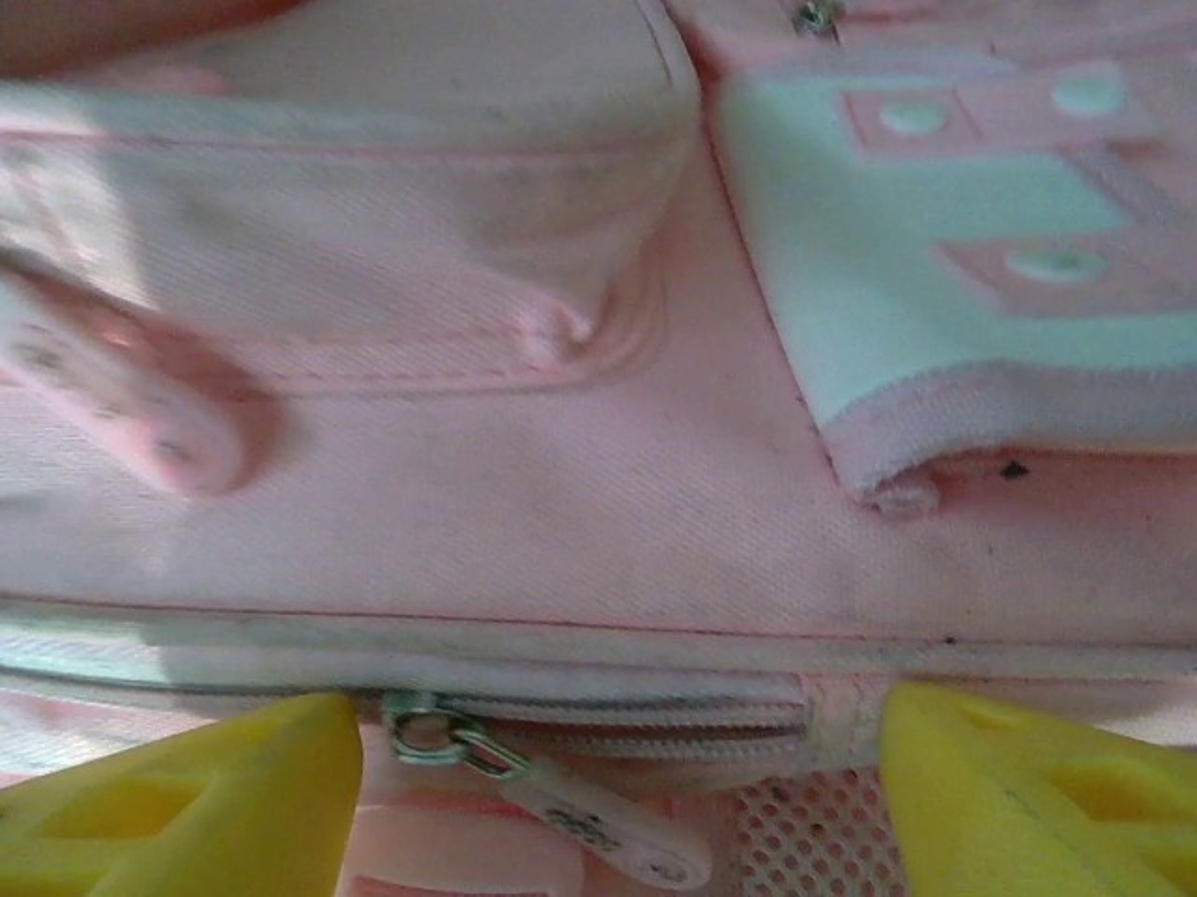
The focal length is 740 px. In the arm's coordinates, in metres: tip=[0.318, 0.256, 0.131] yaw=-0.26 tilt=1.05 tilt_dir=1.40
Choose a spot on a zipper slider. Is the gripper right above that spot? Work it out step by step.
Zipper slider: at (152, 421)
Going straight down, the gripper lands at: (615, 730)
Error right in the image ≈ -0.049 m
Error up in the image ≈ 0.029 m
Image right, in the arm's axes = (cos(yaw), sin(yaw)) = (cos(-0.26), sin(-0.26)) = (0.966, -0.257)
Image up, in the arm's axes = (-sin(yaw), cos(yaw)) = (0.257, 0.966)
Move = error right · image right + error up · image up = -0.049 · (0.966, -0.257) + 0.029 · (0.257, 0.966) = (-0.040, 0.041) m
Goal = tip + move = (0.318, 0.256) + (-0.040, 0.041) = (0.278, 0.297) m
Length of the move = √((-0.040)² + 0.041²) = 0.057 m
Lined up (within 0.02 m)? 0.057 ≥ 0.02, so no
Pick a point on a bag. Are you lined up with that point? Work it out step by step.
Bag: at (633, 542)
Going straight down, the gripper lands at: (615, 730)
Error right in the image ≈ 0.005 m
Error up in the image ≈ 0.022 m
Image right, in the arm's axes = (cos(yaw), sin(yaw)) = (cos(-0.26), sin(-0.26)) = (0.966, -0.257)
Image up, in the arm's axes = (-sin(yaw), cos(yaw)) = (0.257, 0.966)
Move = error right · image right + error up · image up = 0.005 · (0.966, -0.257) + 0.022 · (0.257, 0.966) = (0.010, 0.020) m
Goal = tip + move = (0.318, 0.256) + (0.010, 0.020) = (0.328, 0.276) m
Length of the move = √(0.010² + 0.020²) = 0.022 m
Lined up (within 0.02 m)? 0.022 ≥ 0.02, so no
